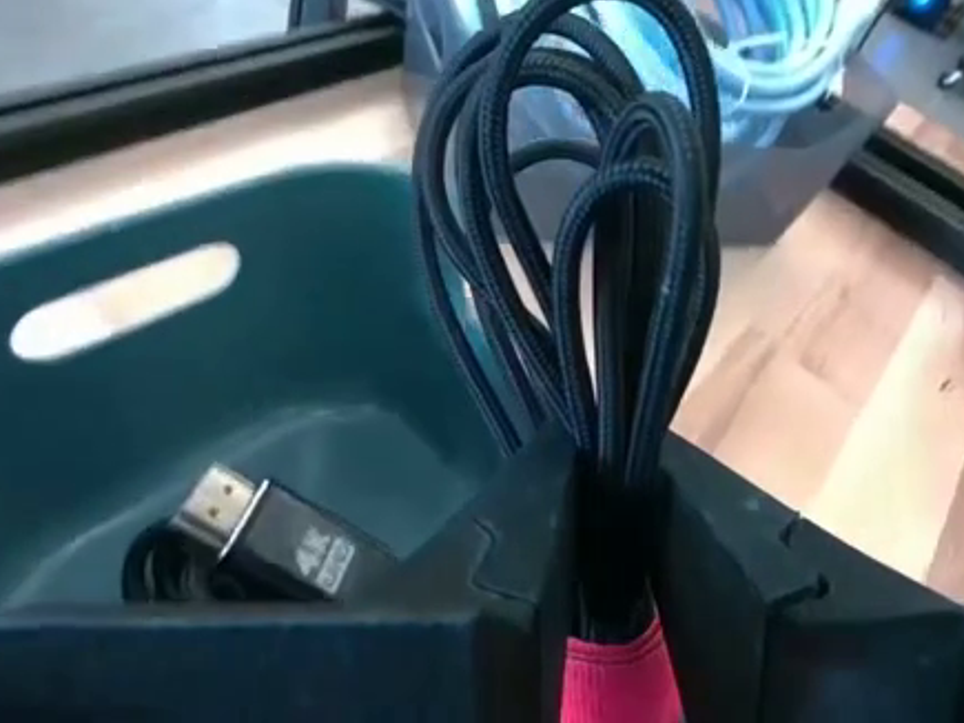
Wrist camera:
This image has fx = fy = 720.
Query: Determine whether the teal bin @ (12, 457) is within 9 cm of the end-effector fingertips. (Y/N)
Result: N.
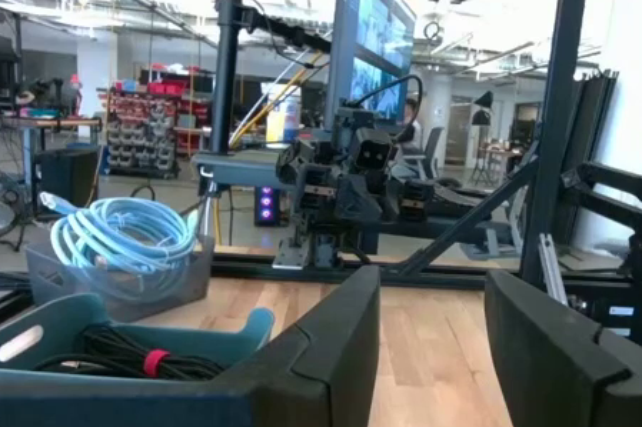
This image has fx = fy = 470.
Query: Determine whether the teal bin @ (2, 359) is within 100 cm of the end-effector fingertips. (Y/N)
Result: Y.
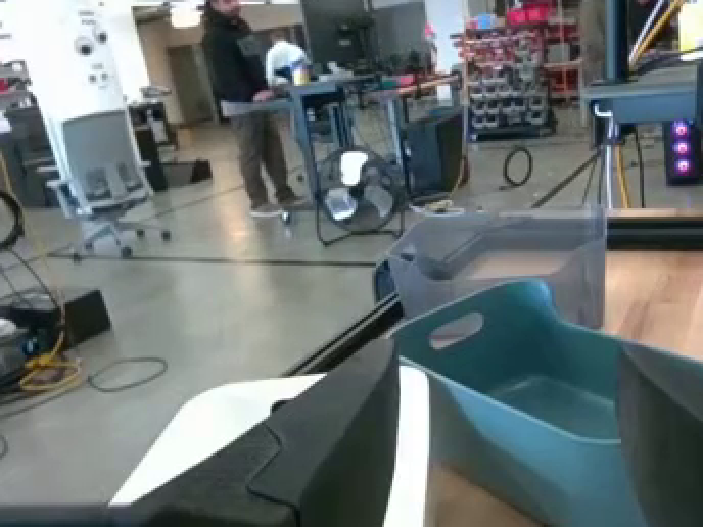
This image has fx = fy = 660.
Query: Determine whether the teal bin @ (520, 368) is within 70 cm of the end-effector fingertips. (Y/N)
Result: Y.
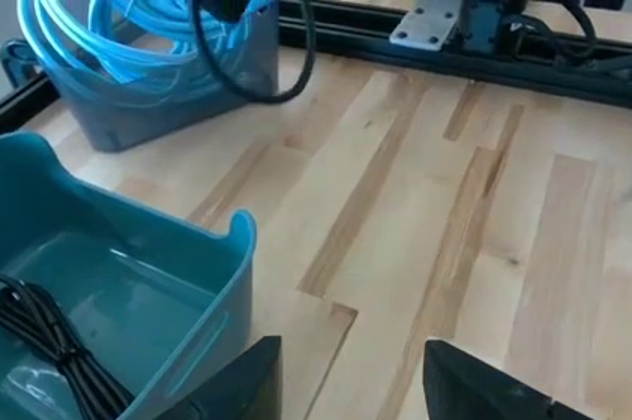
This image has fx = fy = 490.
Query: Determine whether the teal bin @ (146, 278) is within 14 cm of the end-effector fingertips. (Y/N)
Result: N.
